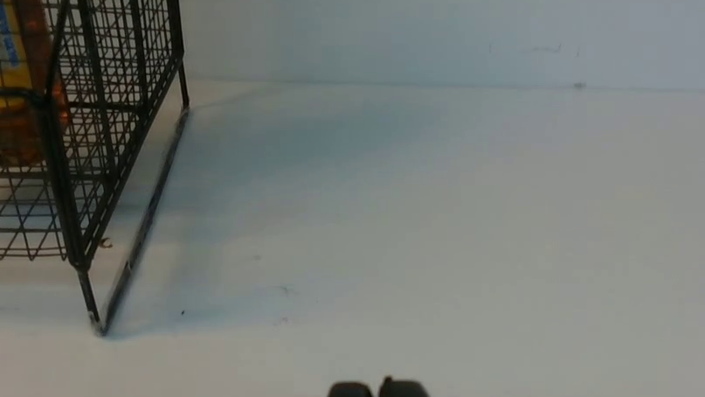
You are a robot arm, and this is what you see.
1. Which is the closer of the two, the rack or the spot at (359,171)? It may not be in the frame, in which case answer "none".
Closer: the rack
2. Give me the depth of the spot at (264,289). A rough figure will do.
Depth: 16 inches.
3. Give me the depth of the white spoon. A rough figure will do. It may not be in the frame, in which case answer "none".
none
4. What distance separates the spot at (288,385) from the spot at (32,269)? A rough figure will do.
~6 inches
